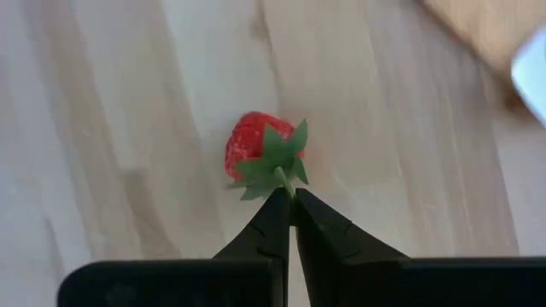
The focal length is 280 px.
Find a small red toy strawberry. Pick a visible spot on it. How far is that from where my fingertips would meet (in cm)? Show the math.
Where the fingertips would meet: at (298, 201), depth ≈ 10.9 cm
Small red toy strawberry: at (266, 143), depth ≈ 11.4 cm
Forward = object depth - fingertip depth = 11.4 - 10.9 = 0.5 cm
Right of the fingertips ≈ -1.3 cm
Down from the fingertips ≈ -2.3 cm
Total distance = sqrt(forward^2 + right^2 + down^2) = sqrt(0.5^2 + (-1.3)^2 + (-2.3)^2) = 2.7 cm
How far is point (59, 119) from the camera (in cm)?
13.8
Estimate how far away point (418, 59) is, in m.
0.123
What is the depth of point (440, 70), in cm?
12.3
